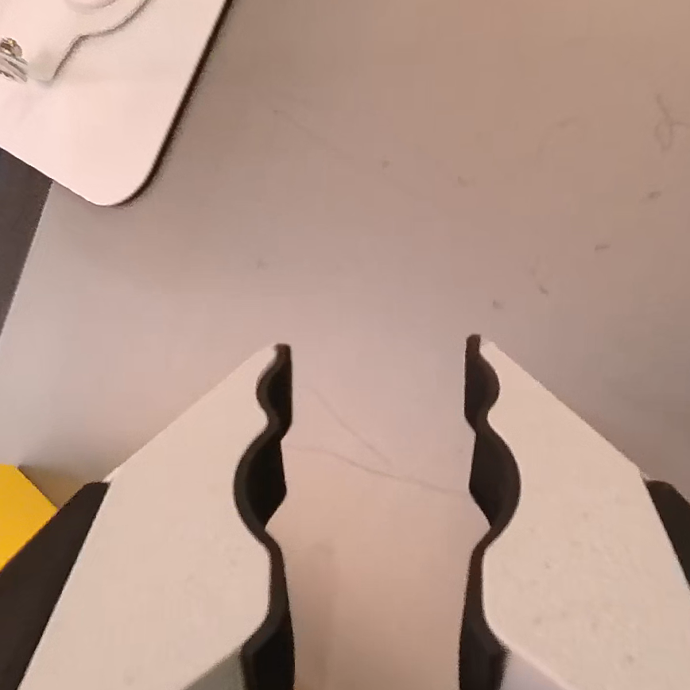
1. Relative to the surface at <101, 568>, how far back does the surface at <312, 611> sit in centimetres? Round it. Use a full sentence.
The camera's distance to the surface at <312, 611> is greater than its distance to the surface at <101, 568> by 17 centimetres.
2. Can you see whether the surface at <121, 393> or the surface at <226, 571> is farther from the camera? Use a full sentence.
Of the surface at <121, 393> and the surface at <226, 571>, the one farther from the camera is the surface at <121, 393>.
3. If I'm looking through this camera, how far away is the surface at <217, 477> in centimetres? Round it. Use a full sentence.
The camera sees the surface at <217, 477> at a depth of 9 centimetres.
